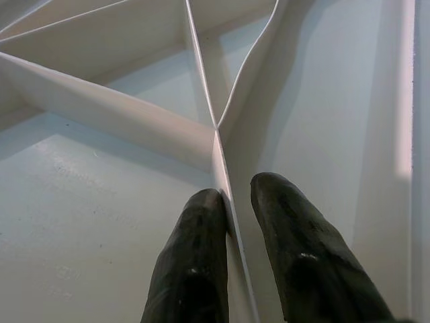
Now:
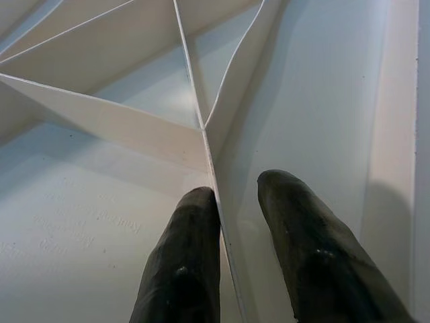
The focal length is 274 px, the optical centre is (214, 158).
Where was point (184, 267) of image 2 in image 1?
on the gripper
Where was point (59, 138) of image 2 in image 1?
out of view
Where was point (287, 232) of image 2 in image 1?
on the gripper
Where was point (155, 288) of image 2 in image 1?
on the gripper
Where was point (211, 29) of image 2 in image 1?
out of view
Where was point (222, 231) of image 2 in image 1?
on the gripper
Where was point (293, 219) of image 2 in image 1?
on the gripper
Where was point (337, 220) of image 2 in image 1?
on the gripper
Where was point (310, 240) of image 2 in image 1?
on the gripper
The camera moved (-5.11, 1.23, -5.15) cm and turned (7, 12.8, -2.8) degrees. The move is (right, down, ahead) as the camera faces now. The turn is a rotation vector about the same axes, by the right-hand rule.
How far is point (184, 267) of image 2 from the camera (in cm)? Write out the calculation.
Same point in image 1: it moves with the camera, so can't triangulate
Depth ≈ 6.1 cm
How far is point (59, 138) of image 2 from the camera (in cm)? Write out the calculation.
Same point in image 1: out of view, so can't triangulate
Depth ≈ 14.3 cm
